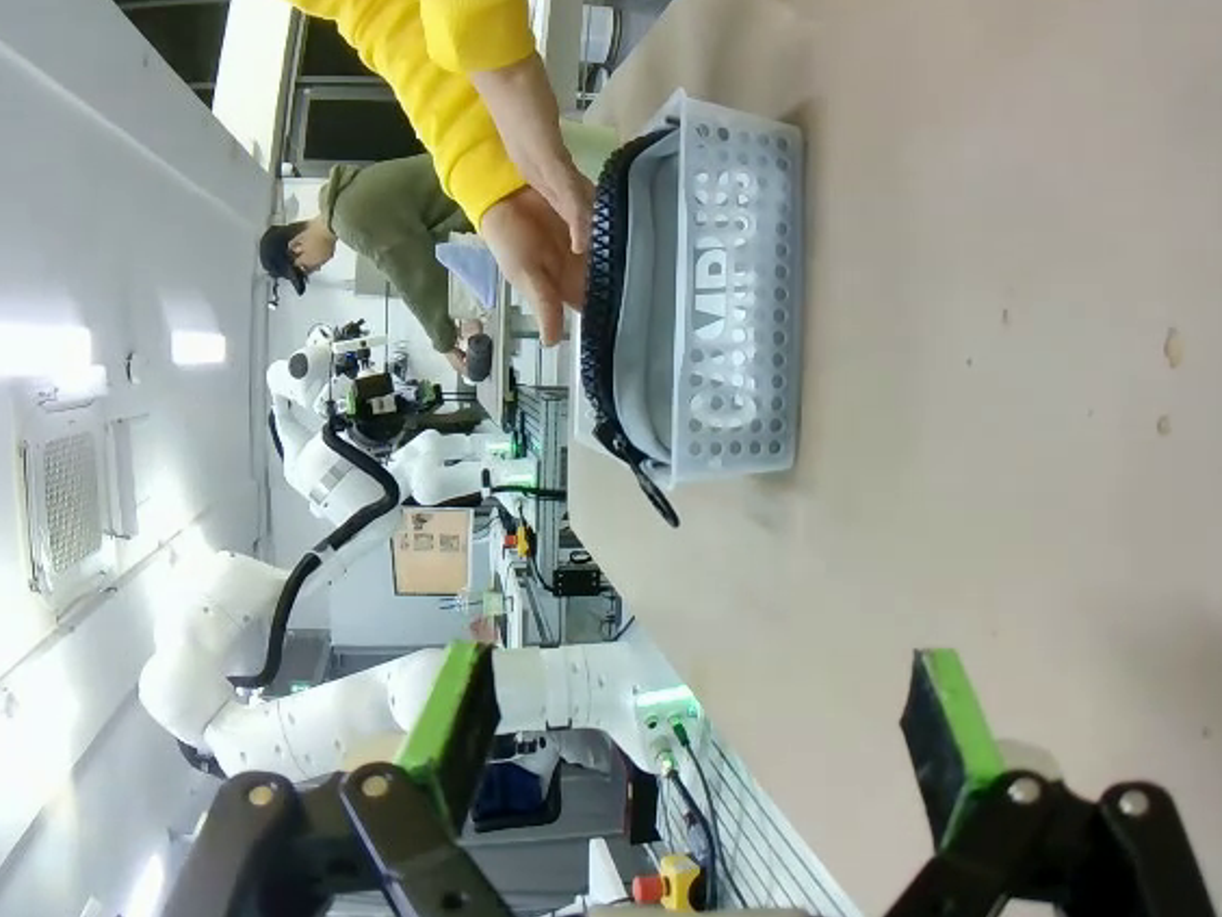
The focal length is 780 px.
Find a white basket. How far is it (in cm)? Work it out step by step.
Pixel: (731, 384)
Edges: (722, 476), (728, 110)
Apparent size = sqrt((728 - 722)^2 + (476 - 110)^2) = 366 px
Real size: about 20.0 cm
Distance = focal length * real size / apparent size = 780 * 20.0 / 366 = 42.6 cm
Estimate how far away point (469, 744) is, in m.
0.115
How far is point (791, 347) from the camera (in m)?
0.430
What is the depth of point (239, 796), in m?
0.088
